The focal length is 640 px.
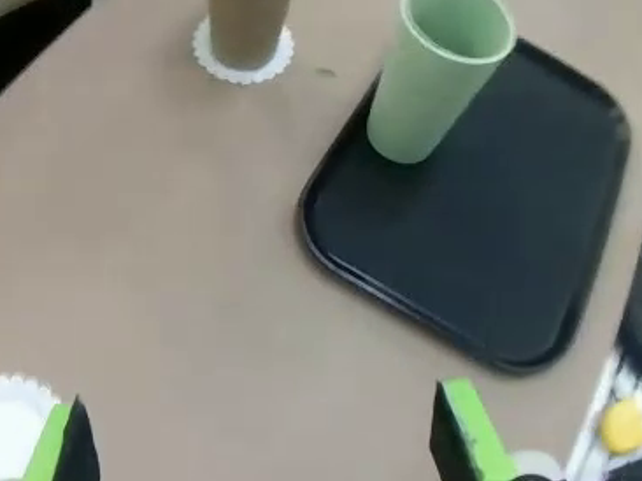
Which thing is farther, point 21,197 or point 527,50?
point 527,50

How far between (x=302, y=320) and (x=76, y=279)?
0.591 ft

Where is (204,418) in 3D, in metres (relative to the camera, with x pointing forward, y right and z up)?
(0.450, -0.083, -0.132)

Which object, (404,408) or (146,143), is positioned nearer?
(404,408)

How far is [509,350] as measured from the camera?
1.661 ft

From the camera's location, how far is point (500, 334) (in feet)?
1.68

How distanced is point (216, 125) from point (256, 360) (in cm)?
21.1

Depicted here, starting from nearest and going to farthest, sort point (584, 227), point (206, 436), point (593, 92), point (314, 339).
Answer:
point (206, 436), point (314, 339), point (584, 227), point (593, 92)

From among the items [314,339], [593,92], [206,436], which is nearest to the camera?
[206,436]

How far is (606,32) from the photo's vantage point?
698 mm

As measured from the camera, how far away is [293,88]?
0.58 m

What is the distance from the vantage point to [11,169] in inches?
19.56

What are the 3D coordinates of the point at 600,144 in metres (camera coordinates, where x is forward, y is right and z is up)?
(0.614, 0.293, 0.093)

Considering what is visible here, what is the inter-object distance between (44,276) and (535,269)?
413mm

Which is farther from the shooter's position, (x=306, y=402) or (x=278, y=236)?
(x=278, y=236)

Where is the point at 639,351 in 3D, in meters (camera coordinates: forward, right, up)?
(0.682, 0.378, -0.136)

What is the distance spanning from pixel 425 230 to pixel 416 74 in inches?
5.69

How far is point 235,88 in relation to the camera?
0.57 meters

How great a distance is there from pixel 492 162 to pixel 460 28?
140mm

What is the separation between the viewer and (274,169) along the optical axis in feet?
1.77

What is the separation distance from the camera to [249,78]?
574 mm

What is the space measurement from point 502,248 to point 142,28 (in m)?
0.40

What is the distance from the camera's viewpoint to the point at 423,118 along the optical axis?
0.49m
